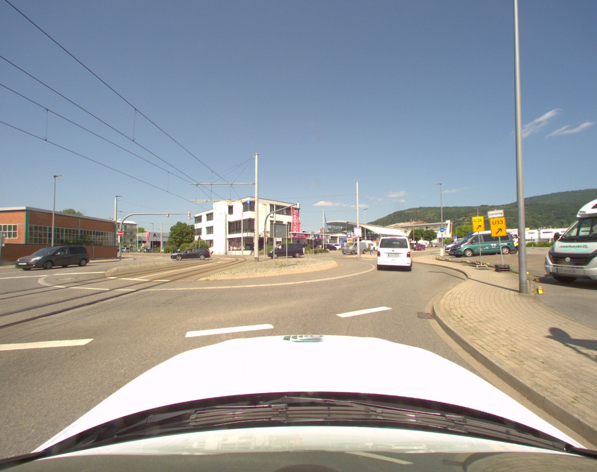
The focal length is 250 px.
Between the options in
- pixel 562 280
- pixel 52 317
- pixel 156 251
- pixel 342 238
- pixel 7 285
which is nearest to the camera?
pixel 52 317

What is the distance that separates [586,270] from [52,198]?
39.4m

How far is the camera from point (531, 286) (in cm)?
718

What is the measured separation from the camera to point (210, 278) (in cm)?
1134

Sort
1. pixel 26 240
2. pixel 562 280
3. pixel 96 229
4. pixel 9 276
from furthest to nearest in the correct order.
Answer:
pixel 96 229, pixel 26 240, pixel 9 276, pixel 562 280

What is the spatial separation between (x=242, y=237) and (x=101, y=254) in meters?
20.2

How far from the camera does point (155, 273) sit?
14104mm

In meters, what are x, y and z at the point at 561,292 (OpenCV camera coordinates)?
(6.80, 1.43, 6.30)

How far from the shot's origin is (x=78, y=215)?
31729mm

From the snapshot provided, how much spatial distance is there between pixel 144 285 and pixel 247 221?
3973 centimetres

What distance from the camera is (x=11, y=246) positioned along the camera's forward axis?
2272cm

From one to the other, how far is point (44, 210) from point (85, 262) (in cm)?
1283

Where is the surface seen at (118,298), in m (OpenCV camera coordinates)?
(-5.35, 1.85, 7.31)

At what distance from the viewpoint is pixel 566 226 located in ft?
26.4

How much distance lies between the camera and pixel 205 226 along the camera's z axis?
66240 mm

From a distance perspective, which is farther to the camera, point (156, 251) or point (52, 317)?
point (156, 251)

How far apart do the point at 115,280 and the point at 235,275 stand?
18.1 ft

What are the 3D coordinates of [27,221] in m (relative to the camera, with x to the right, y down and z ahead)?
(-28.27, -1.46, 25.91)

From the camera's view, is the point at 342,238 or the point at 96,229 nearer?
the point at 96,229

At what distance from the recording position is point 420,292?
7506mm

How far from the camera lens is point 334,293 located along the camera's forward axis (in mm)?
7695

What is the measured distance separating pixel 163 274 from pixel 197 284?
5793 mm

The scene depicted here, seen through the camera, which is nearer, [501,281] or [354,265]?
[501,281]
